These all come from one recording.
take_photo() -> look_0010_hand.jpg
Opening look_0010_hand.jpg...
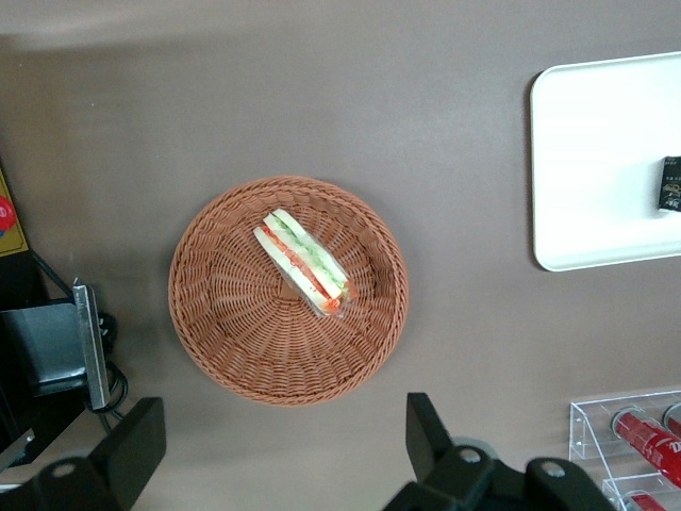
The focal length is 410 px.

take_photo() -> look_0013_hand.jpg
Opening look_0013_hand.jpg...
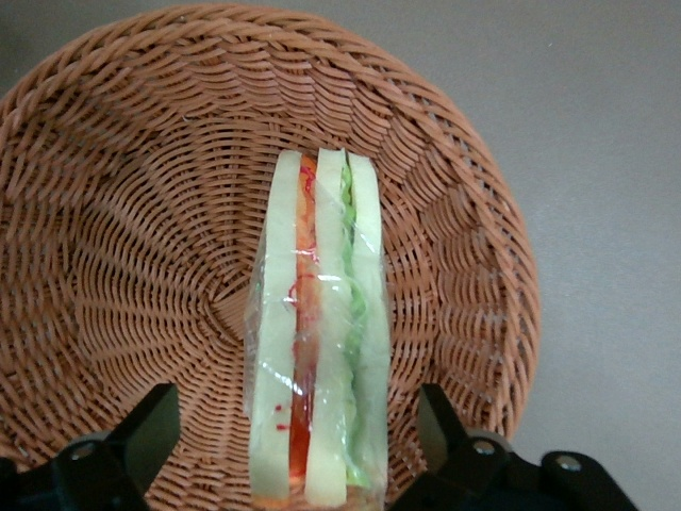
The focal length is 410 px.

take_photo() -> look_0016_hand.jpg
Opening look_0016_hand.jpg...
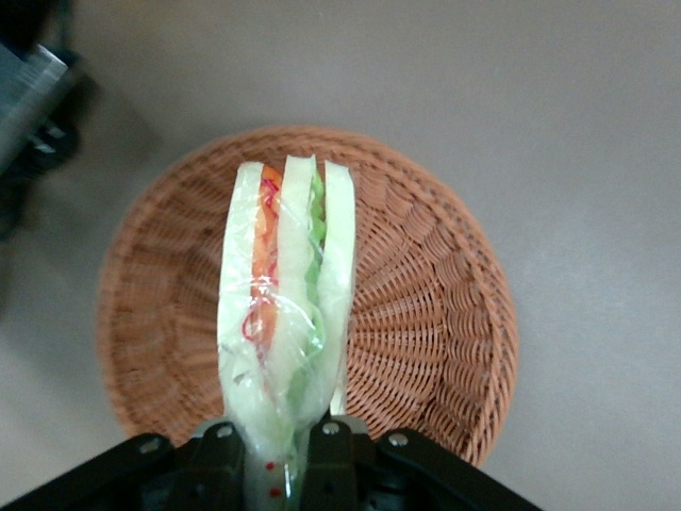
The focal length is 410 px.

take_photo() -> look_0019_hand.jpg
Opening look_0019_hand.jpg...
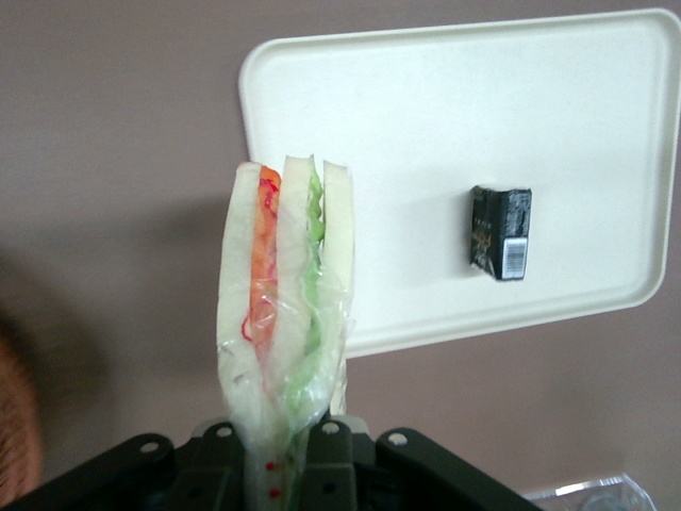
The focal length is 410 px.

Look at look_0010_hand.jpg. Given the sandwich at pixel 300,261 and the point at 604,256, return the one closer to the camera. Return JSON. {"estimate": "sandwich at pixel 300,261"}
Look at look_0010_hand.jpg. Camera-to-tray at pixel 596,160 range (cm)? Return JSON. {"estimate_cm": 54.2}
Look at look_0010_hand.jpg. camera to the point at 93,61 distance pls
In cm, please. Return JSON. {"estimate_cm": 49.1}
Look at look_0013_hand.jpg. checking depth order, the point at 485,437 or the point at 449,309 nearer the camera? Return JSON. {"estimate": "point at 485,437"}
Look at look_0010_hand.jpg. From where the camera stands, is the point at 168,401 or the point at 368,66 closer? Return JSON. {"estimate": "point at 368,66"}
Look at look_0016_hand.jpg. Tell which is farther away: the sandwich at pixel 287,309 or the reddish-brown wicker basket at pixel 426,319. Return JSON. {"estimate": "reddish-brown wicker basket"}
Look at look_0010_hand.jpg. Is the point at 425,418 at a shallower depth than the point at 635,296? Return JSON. {"estimate": true}
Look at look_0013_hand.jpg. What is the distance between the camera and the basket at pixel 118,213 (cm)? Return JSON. {"estimate_cm": 23.3}
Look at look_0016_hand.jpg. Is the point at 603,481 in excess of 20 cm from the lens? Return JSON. {"estimate": true}
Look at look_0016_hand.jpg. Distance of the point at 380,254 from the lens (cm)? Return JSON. {"estimate_cm": 30.2}
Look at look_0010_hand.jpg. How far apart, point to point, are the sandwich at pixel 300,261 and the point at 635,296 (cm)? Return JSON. {"estimate_cm": 48.7}
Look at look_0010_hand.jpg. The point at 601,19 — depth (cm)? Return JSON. {"estimate_cm": 50.8}
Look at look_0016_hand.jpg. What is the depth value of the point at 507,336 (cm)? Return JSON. {"estimate_cm": 25.3}
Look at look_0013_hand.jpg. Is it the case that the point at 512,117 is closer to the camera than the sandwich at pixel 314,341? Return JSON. {"estimate": false}
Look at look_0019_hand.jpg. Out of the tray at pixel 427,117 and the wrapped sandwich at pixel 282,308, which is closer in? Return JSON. {"estimate": "wrapped sandwich"}
